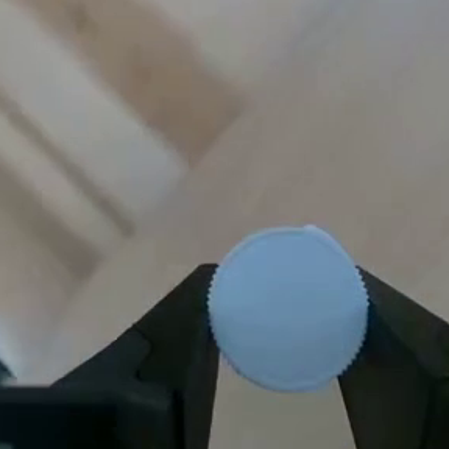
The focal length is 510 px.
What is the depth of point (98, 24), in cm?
21.8
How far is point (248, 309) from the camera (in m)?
0.08
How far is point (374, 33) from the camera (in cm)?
15.5
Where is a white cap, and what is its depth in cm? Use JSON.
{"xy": [287, 304], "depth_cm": 8.2}
